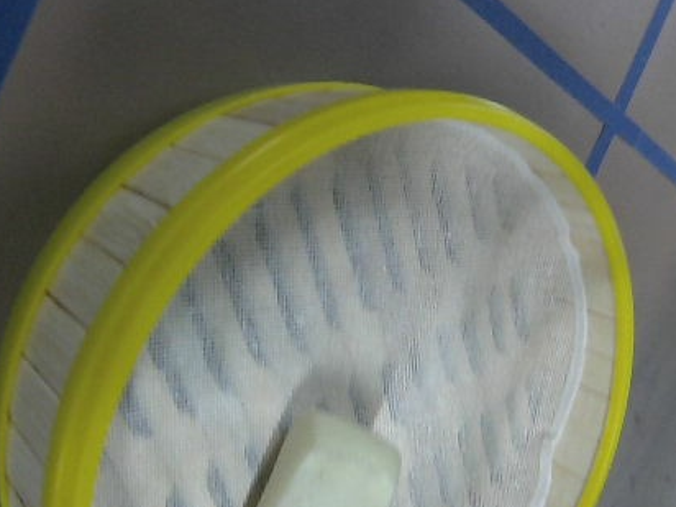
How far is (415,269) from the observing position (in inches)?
10.70

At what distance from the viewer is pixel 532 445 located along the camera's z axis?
1.051 feet

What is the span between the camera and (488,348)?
0.30 m

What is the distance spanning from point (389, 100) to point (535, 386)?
16.7 centimetres

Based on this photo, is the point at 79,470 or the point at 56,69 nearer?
the point at 79,470

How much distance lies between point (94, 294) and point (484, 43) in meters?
0.18

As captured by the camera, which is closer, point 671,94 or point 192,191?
point 192,191

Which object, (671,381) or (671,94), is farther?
(671,381)

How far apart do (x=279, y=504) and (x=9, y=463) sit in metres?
0.09

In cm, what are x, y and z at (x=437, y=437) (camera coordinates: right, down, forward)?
(4.0, 7.4, 30.1)

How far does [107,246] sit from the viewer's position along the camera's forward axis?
0.20 meters

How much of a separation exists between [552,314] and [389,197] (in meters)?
0.10

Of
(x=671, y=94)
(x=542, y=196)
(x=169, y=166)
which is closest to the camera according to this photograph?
(x=169, y=166)

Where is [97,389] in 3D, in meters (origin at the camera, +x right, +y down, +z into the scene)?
(-0.055, 0.031, 0.173)

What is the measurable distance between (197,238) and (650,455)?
36.6cm

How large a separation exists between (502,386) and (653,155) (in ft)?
0.49

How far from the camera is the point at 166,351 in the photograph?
218mm

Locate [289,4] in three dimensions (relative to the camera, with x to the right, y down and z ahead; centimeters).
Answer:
(-1.5, -7.9, 24.7)

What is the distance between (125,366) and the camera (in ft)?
0.57

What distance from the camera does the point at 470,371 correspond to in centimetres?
30.1

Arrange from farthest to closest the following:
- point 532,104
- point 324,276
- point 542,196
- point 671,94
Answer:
1. point 671,94
2. point 532,104
3. point 542,196
4. point 324,276

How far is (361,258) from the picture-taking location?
256 millimetres

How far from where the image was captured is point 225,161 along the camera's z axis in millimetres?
189
